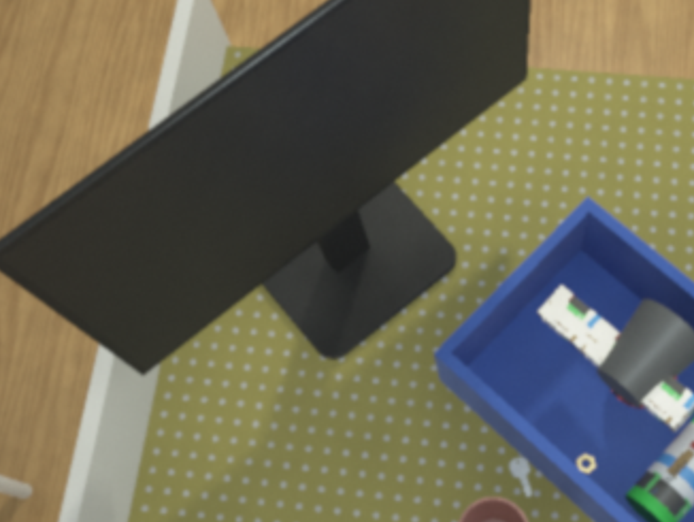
<question>In this picture, how far from the camera is the monitor seen at 301,154? Give it in cm. Leave out the unit.</question>
<answer>95.2</answer>
<question>Checking: how far is the box seen at 599,348 from my camera right now? Give it in cm. Leave out the unit.</question>
<answer>104.3</answer>
<question>Distance from camera: which is greater, point 452,365 or point 411,271?</question>
<answer>point 411,271</answer>
<question>depth of point 639,446
Give it in cm. Leave out the unit.</question>
<answer>111.7</answer>
<question>Tell me the distance between the camera and point 350,301. Give it in cm. Leave out the unit.</question>
<answer>123.2</answer>
<question>For this image, is point 509,467 less than 60 centimeters away from the camera?</question>
<answer>no</answer>
<question>How far would I have to move to get from the monitor seen at 301,154 to the box seen at 599,348 in a straight line? Give it in cm. Leave out the unit.</question>
<answer>38.7</answer>
